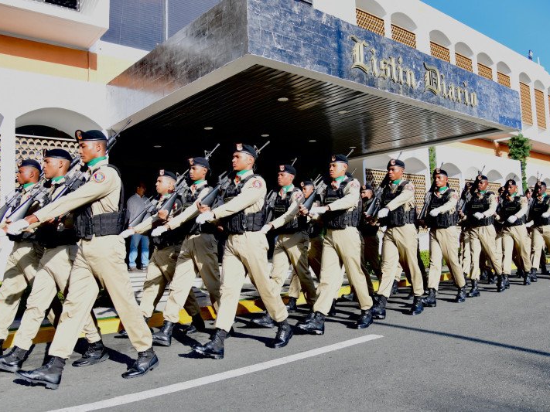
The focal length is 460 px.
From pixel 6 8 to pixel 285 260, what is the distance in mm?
7160

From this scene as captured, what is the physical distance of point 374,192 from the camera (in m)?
8.55

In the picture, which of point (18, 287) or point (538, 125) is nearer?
point (18, 287)

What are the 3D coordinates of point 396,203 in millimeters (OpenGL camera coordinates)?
(1627, 31, -6199)

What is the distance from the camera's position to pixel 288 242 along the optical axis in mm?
6523

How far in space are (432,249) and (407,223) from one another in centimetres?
100

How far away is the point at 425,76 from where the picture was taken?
9711mm

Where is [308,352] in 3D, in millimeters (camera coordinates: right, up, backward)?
(324, -1424, -4511)

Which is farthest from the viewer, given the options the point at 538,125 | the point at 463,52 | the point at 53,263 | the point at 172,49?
the point at 538,125

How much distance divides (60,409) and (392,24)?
53.7ft

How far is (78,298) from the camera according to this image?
12.8ft

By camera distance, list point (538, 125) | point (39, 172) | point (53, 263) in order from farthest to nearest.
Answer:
point (538, 125), point (39, 172), point (53, 263)

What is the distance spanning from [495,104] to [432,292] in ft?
22.0

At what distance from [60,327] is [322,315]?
2.76m

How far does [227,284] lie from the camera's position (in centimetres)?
460

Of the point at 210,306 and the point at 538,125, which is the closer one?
the point at 210,306

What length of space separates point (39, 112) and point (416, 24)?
1323 centimetres

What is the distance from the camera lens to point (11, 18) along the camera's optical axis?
9036 millimetres

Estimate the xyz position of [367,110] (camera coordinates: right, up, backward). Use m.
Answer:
(2.04, 2.09, -10.16)

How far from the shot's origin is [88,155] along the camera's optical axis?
13.6 feet

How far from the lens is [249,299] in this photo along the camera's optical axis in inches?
291

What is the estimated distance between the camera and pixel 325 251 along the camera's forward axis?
560 cm

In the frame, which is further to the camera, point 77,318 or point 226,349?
point 226,349
